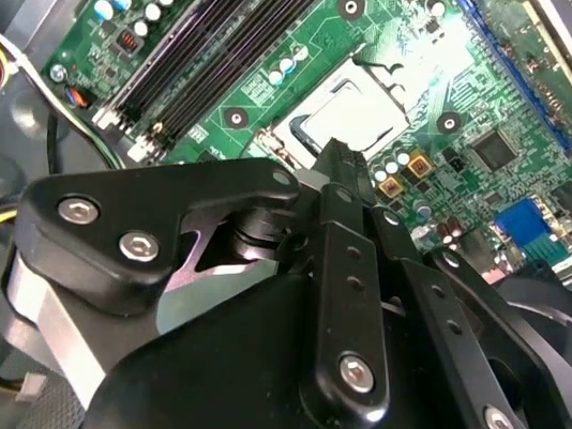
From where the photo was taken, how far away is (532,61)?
0.141 m

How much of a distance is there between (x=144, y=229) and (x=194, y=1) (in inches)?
4.97

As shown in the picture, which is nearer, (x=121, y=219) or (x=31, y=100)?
(x=121, y=219)

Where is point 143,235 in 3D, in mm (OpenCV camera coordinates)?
(-26, 4, 77)

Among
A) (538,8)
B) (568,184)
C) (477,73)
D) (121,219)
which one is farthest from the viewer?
(568,184)

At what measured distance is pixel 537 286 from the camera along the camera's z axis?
18.4 centimetres

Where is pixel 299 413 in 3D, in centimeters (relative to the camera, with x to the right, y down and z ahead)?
(0.2, 2.9, 6.3)

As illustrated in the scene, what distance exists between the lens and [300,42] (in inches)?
7.45

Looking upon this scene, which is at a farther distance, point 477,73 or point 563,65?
point 477,73

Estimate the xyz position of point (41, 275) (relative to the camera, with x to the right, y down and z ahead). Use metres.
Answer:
(-0.042, 0.010, 0.074)

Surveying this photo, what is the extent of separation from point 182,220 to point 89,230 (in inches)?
0.78

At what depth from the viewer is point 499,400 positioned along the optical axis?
7.1cm

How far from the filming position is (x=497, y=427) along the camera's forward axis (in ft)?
0.214

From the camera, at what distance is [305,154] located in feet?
0.703

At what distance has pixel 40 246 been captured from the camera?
0.232 feet

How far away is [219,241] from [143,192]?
3.1cm

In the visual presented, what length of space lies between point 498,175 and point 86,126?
0.218m

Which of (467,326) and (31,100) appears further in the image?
(31,100)

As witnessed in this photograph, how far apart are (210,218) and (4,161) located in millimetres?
210

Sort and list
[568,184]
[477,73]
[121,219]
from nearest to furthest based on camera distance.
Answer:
[121,219]
[477,73]
[568,184]

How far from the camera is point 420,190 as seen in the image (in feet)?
0.762

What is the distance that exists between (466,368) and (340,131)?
0.149m

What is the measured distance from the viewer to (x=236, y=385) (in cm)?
6.3
